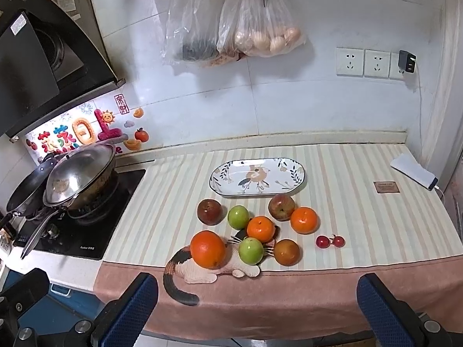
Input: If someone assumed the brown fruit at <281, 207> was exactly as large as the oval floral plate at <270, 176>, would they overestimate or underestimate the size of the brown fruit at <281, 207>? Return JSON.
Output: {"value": "overestimate"}
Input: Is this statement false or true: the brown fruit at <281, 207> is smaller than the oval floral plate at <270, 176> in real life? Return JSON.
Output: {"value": "true"}
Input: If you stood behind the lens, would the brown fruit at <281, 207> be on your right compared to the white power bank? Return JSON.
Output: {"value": "no"}
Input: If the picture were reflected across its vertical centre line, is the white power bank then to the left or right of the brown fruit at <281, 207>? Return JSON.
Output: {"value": "left"}
